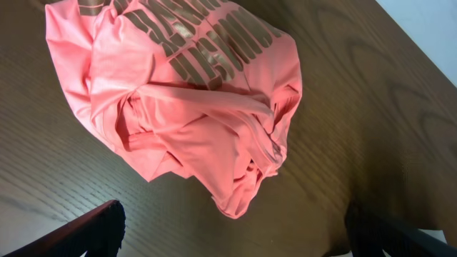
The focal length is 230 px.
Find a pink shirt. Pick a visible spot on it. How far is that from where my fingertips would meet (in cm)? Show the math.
Where the fingertips would meet: at (227, 210), depth ≈ 9.5 cm
Pink shirt: at (178, 68), depth ≈ 26.4 cm
Ahead = object depth - fingertip depth = 26.4 - 9.5 = 16.9 cm
Right of the fingertips ≈ -5.8 cm
Down from the fingertips ≈ -10.2 cm
Straight-line distance = √(ahead² + right² + down²) = √(16.9² + (-5.8)² + (-10.2)²) = 20.6 cm
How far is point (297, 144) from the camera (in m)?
0.351
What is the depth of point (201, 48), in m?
0.275
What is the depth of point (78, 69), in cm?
24.6
